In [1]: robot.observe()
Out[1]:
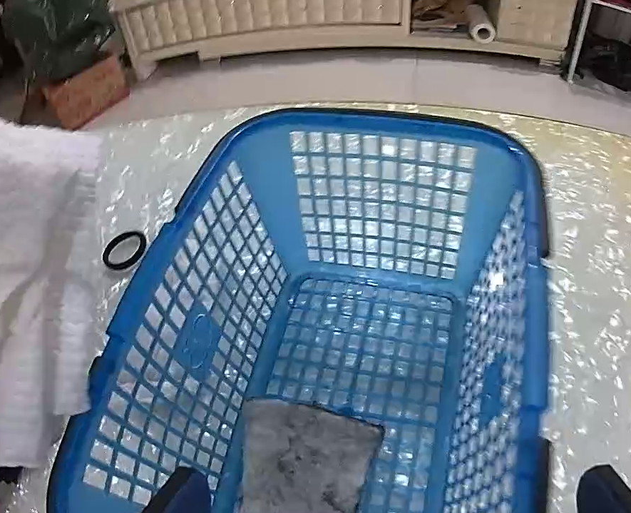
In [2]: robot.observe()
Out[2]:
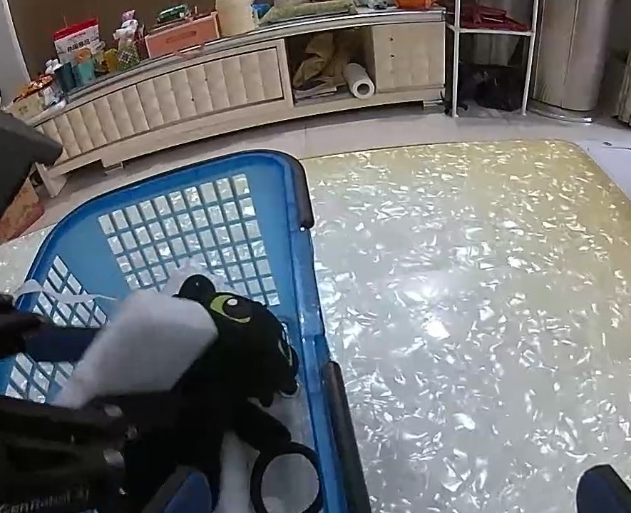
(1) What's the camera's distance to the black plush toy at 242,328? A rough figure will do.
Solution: 22 centimeters
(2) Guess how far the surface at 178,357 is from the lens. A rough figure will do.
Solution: 18 centimeters
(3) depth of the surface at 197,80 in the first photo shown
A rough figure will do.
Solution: 160 centimeters
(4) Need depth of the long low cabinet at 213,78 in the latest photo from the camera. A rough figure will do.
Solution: 153 centimeters
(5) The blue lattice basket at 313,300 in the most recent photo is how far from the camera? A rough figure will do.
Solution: 17 centimeters
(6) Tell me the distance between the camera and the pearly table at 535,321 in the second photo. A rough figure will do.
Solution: 30 centimeters
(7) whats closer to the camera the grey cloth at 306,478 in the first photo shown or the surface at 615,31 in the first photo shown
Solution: the grey cloth at 306,478 in the first photo shown
